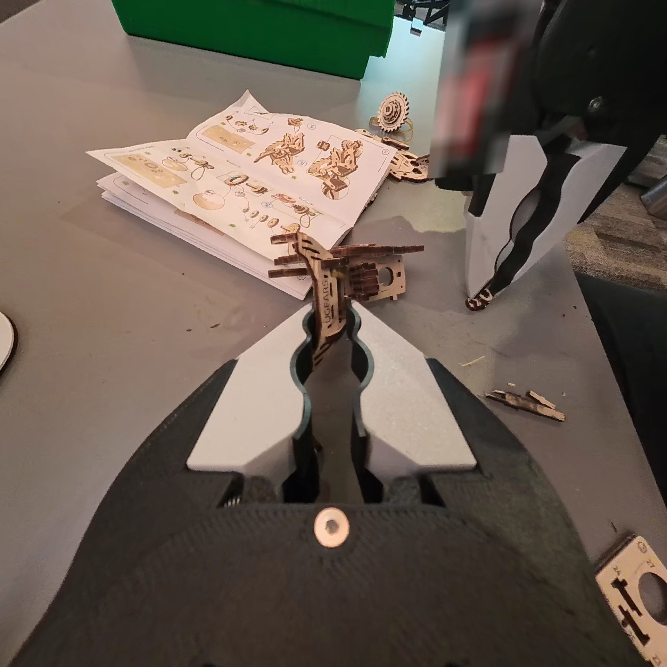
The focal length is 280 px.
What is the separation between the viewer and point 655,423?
0.663 ft

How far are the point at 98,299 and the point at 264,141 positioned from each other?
19.0 centimetres

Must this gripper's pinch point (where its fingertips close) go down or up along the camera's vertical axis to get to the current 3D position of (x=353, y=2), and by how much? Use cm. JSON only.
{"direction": "up", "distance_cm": 32.0}

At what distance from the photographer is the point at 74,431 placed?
13.7 centimetres

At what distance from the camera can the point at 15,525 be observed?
11.8cm

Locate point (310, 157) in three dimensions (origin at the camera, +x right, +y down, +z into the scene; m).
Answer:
(-0.021, -0.156, 0.248)

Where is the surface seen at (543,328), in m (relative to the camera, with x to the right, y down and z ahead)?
(0.168, -0.004, 0.223)

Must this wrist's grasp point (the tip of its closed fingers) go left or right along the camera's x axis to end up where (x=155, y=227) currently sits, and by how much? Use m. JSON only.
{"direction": "left", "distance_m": 0.126}

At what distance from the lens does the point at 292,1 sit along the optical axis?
28.0 centimetres

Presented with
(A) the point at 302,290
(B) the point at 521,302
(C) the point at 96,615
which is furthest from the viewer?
(B) the point at 521,302

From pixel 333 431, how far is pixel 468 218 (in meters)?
0.15

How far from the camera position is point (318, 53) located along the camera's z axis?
0.32 metres

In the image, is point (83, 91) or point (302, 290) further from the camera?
point (83, 91)

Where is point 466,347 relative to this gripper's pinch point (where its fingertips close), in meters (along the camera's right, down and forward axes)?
(0.096, 0.026, 0.050)

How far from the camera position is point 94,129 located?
22.9 centimetres

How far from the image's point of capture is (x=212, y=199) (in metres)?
0.20

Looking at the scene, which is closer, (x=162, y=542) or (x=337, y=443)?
(x=162, y=542)

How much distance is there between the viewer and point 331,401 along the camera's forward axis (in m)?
0.17

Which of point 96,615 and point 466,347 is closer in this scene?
point 96,615

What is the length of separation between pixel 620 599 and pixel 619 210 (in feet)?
7.88

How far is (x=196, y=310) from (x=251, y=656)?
0.553 ft

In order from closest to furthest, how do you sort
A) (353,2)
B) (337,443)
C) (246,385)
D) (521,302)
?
(246,385) < (337,443) < (521,302) < (353,2)

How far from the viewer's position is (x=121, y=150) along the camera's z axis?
196 millimetres

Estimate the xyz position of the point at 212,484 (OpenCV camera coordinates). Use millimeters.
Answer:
(-26, 32, 60)

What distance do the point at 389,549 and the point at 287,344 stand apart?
68 millimetres

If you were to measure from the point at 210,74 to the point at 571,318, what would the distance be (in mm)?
424

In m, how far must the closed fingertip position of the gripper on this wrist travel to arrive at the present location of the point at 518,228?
0.15
